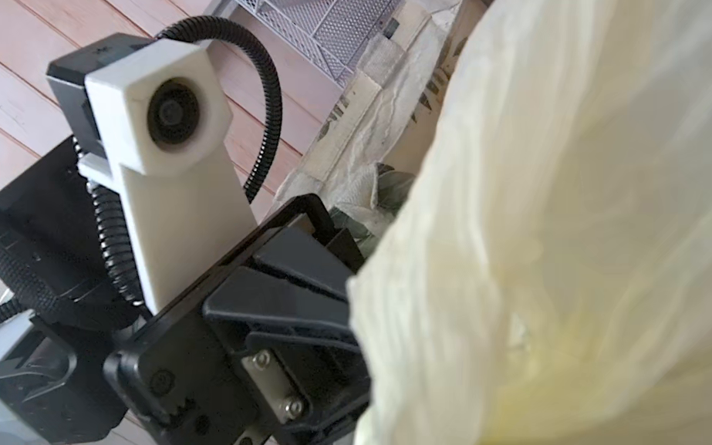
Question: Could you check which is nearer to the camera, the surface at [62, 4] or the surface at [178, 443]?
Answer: surface at [178, 443]

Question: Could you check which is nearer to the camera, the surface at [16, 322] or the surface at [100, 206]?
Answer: surface at [100, 206]

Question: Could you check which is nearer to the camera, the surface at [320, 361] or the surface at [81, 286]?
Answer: surface at [320, 361]

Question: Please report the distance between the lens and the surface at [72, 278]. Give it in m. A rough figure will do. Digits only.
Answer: 0.23

